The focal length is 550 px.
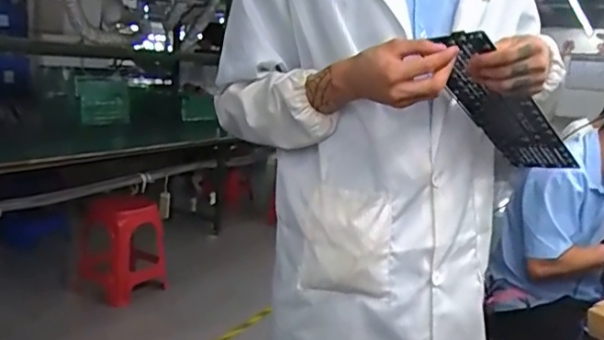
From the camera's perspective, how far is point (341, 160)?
794 millimetres

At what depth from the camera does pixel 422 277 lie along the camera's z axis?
80.8 centimetres

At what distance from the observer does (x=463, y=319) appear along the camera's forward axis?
854 mm

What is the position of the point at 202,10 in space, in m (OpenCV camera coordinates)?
(-0.493, -0.788, 2.745)

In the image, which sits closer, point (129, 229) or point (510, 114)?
point (510, 114)

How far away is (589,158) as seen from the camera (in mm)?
1473

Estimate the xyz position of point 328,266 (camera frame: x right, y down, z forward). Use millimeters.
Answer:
(37, 138, 790)

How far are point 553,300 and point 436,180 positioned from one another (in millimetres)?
906

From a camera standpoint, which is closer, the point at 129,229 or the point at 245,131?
the point at 245,131

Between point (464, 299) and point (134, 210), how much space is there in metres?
2.055

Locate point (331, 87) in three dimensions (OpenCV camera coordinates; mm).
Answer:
(39, -108, 727)

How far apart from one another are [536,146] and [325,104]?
0.360 m

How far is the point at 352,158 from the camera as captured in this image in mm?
789

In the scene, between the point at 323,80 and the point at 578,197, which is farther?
the point at 578,197

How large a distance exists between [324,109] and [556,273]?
37.78 inches

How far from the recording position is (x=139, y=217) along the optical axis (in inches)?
101.92

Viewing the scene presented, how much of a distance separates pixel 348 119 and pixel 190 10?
2240 millimetres

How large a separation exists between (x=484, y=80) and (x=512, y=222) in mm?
869

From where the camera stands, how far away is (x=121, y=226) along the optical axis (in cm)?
259.4

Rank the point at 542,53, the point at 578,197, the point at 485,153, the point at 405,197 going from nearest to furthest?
1. the point at 542,53
2. the point at 405,197
3. the point at 485,153
4. the point at 578,197

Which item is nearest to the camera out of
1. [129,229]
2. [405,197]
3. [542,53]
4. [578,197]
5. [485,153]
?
[542,53]

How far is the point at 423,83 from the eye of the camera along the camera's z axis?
26.56 inches

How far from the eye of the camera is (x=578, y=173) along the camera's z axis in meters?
1.380
